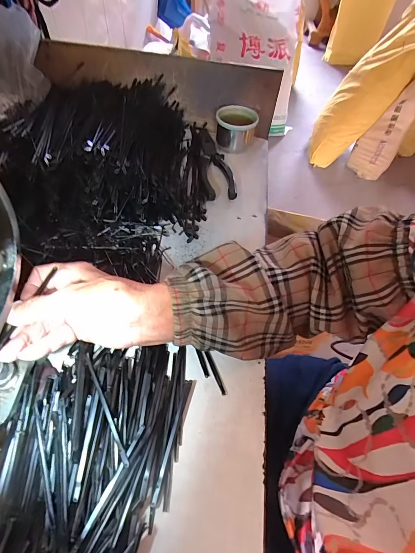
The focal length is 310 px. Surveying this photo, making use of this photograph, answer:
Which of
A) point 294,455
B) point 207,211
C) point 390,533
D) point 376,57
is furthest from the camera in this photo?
point 376,57

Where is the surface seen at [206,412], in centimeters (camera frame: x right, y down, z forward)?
(-0.1, 12.8, 28.8)

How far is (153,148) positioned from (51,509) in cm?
43.5

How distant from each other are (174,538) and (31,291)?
0.765 ft

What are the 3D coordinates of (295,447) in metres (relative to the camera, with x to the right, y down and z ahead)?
(0.101, 0.197, 0.354)

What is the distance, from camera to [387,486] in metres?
0.232

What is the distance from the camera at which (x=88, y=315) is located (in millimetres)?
264

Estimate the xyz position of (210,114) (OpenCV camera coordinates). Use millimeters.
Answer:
(6, -295, 558)

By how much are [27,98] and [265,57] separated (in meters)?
1.724

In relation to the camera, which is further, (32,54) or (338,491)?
(32,54)

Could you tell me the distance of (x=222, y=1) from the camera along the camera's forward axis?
166.1 cm

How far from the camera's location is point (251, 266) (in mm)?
286

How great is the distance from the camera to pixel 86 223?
0.383 m

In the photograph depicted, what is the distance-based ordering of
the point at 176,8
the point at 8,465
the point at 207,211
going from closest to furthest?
the point at 8,465 < the point at 207,211 < the point at 176,8

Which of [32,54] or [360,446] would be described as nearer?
[360,446]

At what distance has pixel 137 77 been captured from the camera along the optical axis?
0.525m

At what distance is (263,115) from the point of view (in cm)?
53.4

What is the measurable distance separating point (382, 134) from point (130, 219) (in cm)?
176.2

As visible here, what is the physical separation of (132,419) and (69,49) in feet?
1.910

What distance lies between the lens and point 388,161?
1790mm

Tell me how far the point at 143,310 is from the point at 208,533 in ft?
0.579

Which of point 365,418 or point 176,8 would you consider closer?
point 365,418

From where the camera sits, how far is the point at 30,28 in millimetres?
461
